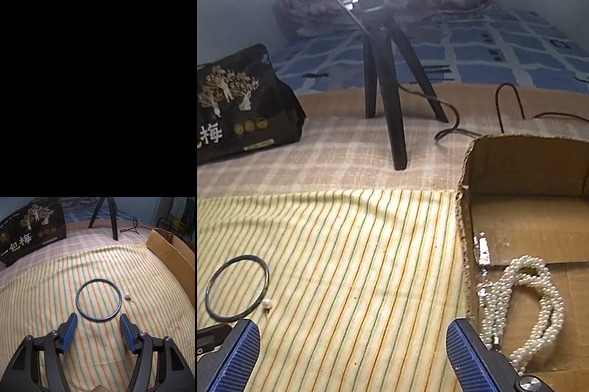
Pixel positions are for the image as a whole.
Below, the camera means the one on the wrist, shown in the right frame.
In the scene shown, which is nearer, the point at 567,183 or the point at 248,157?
the point at 567,183

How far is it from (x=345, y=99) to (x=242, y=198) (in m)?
0.244

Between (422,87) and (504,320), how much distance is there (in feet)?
0.931

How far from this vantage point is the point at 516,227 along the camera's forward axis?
24.1 centimetres

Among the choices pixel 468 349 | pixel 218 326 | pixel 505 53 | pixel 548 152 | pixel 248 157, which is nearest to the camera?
pixel 468 349

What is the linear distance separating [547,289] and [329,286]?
16.7 cm

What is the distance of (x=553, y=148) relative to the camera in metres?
0.238

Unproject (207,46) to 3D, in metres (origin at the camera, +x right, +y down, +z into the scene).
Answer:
(-0.480, -0.434, 0.647)

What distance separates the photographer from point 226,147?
0.393m

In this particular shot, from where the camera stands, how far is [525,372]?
0.158 meters

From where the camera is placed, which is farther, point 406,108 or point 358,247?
point 406,108

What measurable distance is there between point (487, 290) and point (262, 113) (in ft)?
1.118

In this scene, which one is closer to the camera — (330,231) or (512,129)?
(330,231)

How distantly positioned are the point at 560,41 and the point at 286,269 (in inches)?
38.46

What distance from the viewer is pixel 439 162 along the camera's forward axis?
328 mm

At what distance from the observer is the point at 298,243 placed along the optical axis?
266mm

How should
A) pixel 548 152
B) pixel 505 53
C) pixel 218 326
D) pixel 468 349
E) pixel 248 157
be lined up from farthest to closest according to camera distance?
pixel 505 53, pixel 248 157, pixel 548 152, pixel 218 326, pixel 468 349

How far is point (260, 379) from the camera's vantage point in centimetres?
17.5

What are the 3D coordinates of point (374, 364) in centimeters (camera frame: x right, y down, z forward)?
(-1.0, 11.1, 18.0)

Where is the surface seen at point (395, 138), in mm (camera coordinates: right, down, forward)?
(4, -63, 333)

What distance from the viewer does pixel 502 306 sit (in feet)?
0.615

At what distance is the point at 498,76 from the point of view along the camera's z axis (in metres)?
0.528
